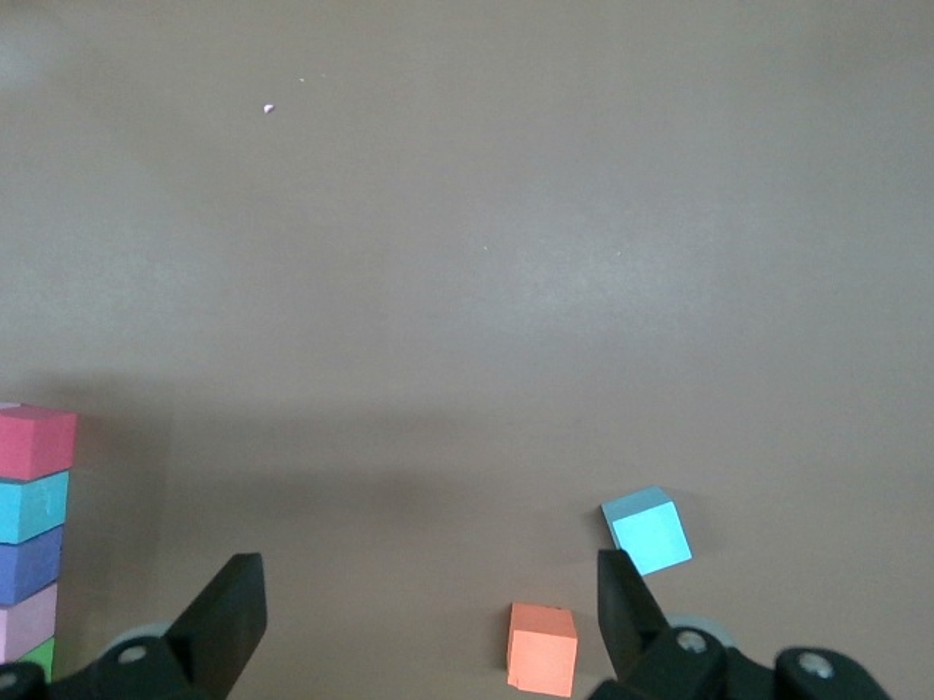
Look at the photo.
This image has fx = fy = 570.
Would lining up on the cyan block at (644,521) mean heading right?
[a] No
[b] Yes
[b]

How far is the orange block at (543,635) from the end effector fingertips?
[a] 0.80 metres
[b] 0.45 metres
[b]

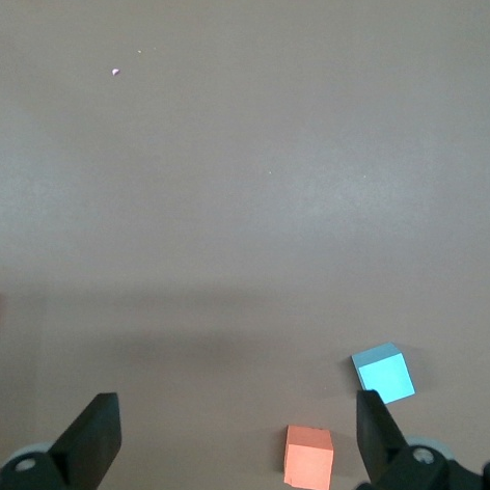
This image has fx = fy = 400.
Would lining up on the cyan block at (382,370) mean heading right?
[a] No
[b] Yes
[b]

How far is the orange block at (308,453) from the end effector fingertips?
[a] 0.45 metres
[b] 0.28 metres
[a]

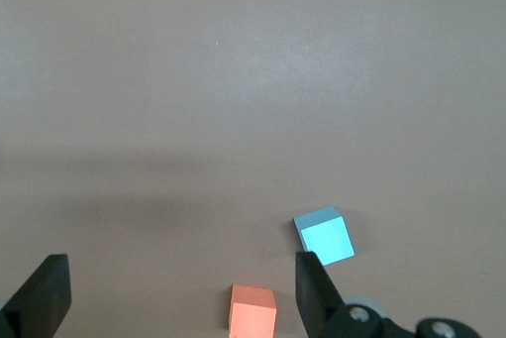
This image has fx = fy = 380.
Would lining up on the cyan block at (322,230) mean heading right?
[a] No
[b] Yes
[b]

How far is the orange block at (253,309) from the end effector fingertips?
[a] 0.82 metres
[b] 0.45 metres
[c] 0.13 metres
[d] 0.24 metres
[b]

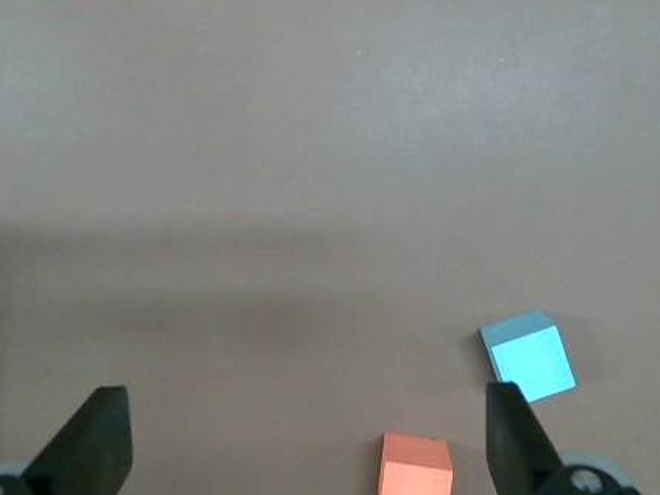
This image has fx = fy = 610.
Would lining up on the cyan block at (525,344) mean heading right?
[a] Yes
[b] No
[a]

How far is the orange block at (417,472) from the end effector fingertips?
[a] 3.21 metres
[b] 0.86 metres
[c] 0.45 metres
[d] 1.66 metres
[c]

